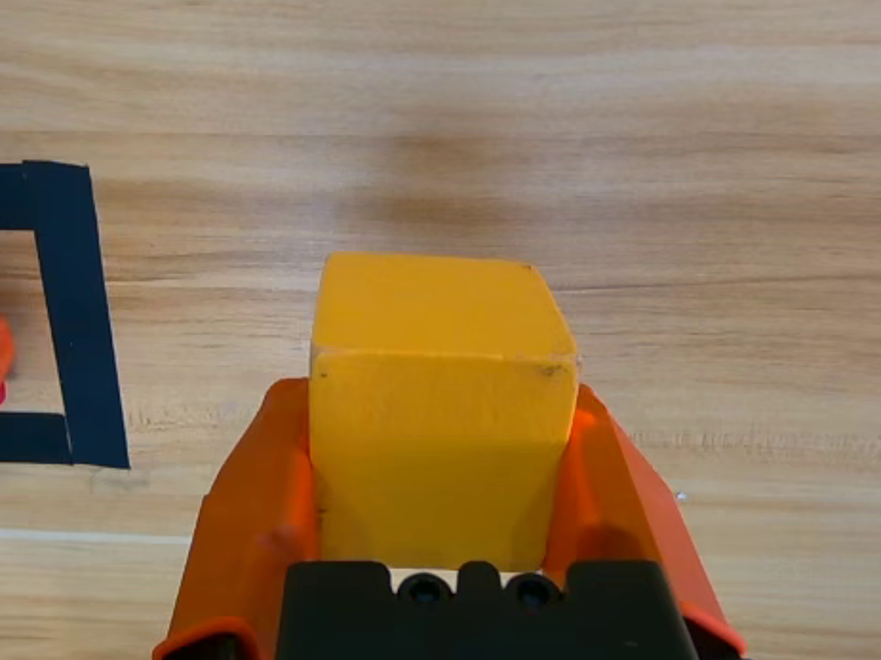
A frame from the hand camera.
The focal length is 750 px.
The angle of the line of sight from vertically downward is 21°.
